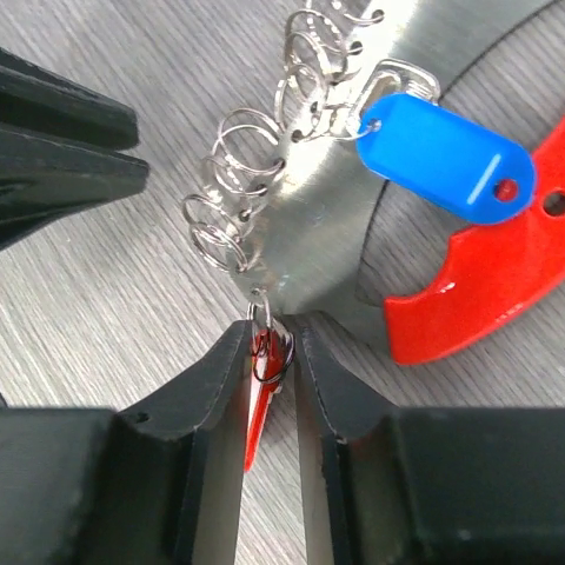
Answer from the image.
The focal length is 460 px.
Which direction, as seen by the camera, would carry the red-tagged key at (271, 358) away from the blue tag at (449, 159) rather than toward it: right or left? Left
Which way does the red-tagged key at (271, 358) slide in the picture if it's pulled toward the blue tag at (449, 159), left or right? Right
